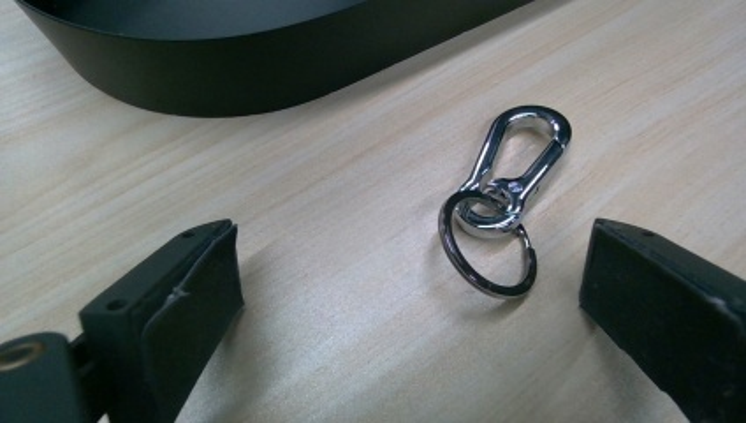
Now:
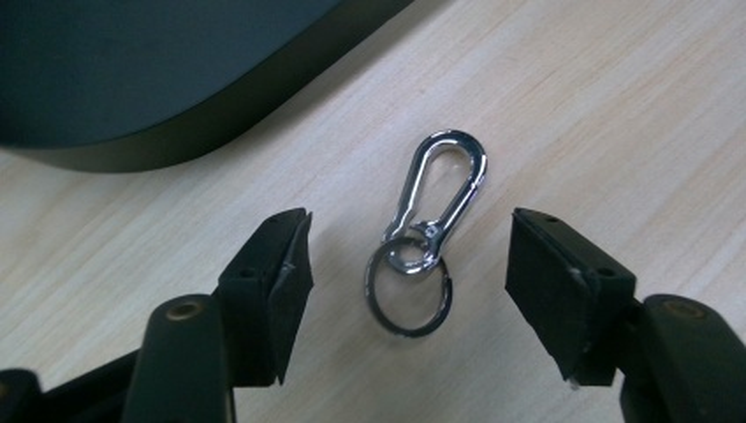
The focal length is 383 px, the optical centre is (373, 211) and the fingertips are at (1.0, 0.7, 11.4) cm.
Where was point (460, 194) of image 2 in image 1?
[544, 154]
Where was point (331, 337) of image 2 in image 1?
[387, 300]
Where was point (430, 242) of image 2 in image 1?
[512, 196]
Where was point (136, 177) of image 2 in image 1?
[205, 122]
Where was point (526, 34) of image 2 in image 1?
[593, 53]
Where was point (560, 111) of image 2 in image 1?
[637, 112]
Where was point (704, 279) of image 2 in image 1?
out of view
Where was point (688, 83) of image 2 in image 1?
out of view
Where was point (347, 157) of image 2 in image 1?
[420, 127]
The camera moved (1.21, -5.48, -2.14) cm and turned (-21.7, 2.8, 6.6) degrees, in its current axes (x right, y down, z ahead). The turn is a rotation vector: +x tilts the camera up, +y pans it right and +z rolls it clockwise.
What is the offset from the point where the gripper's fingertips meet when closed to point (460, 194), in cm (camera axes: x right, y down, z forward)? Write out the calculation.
In image 1: (544, 154)
Lens distortion: small
With the camera's turn undone = (544, 154) rotated by (21.7, -2.8, -6.6) degrees = (528, -30)
Disparity in y = -30 - 194 = -224 px
Pixels from centre = -30 - 211 = -241 px
Depth = (focal length * move down - pixels from centre * move ahead) / disparity = (383 * (-5.48) - (-241) * (-2.14)) / (-224) = (-2098.84 - 515.74) / (-224) = -2614.58 / (-224) = 11.7 cm
Right of the camera = (x - centre x) * depth / focal length = (460 - 373) * 11.7 / 383 = 2.7 cm
Down from the camera = (y - centre y) * depth / focal length = (194 - 211) * 11.7 / 383 = -0.5 cm
Offset = (right, down, depth) - fingertips = (2.7, -0.5, 11.7) - (1.0, 0.7, 11.4) = (1.7, -1.2, 0.3) cm
Between the fingers? maybe
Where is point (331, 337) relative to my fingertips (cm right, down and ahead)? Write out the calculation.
In image 1: (387, 300)
Lens distortion: small
With the camera's turn undone = (387, 300) rotated by (21.7, -2.8, -6.6) degrees = (370, 152)
Disparity in y = 152 - 337 = -185 px
Pixels from centre = 152 - 211 = -59 px
Depth = (focal length * move down - pixels from centre * move ahead) / disparity = (383 * (-5.48) - (-59) * (-2.14)) / (-185) = (-2098.84 - 126.26) / (-185) = -2225.1 / (-185) = 12.0 cm
Right of the camera = (x - centre x) * depth / focal length = (331 - 373) * 12.0 / 383 = -1.3 cm
Down from the camera = (y - centre y) * depth / focal length = (337 - 211) * 12.0 / 383 = 3.9 cm
Offset = (right, down, depth) - fingertips = (-1.3, 3.9, 12.0) - (1.0, 0.7, 11.4) = (-2.3, 3.2, 0.6) cm
Between the fingers? no
